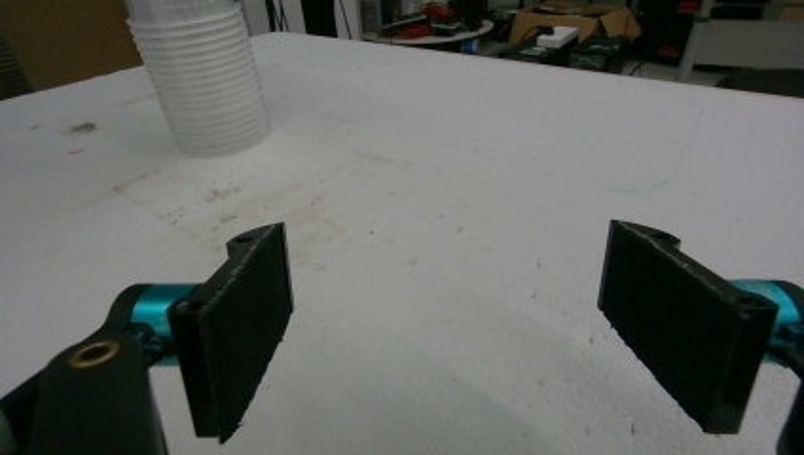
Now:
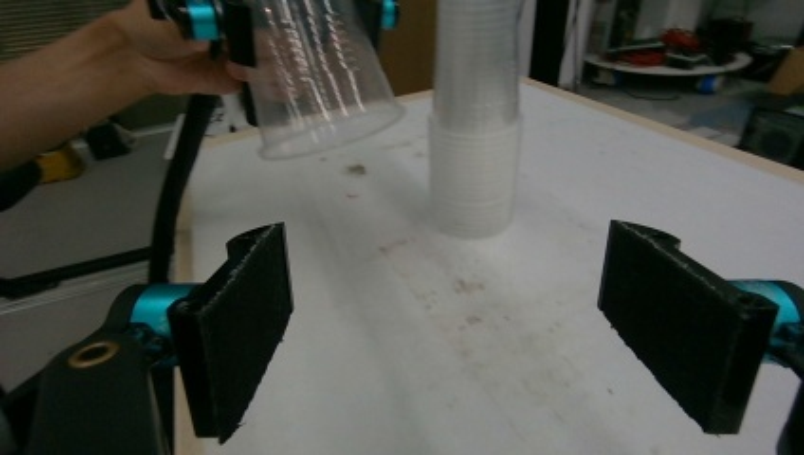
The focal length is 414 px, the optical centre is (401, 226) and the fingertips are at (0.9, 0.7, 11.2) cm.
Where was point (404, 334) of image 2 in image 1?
[145, 252]
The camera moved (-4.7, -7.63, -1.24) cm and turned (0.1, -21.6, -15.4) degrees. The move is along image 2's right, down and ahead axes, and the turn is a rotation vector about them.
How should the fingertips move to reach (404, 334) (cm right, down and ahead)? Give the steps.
Same point in image 1: (145, 252)
Lens distortion: small
Corrected for the turn = (145, 252) rotated by (-0.1, 21.6, 15.4) degrees = (327, 209)
Parallax in y = 209 - 334 = -125 px
Pixels from centre = 209 - 226 = -17 px
Depth = (focal length * move down - pixels from centre * move ahead) / parallax = (414 * (-7.63) - (-17) * (-1.24)) / (-125) = (-3158.82 - 21.08) / (-125) = -3179.9 / (-125) = 25.4 cm
Right of the camera = (x - centre x) * depth / focal length = (404 - 401) * 25.4 / 414 = 0.2 cm
Down from the camera = (y - centre y) * depth / focal length = (334 - 226) * 25.4 / 414 = 6.6 cm
Offset = (right, down, depth) - fingertips = (0.2, 6.6, 25.4) - (0.9, 0.7, 11.2) = (-0.7, 5.9, 14.2) cm
If I closed now, would that point be between the fingertips? no
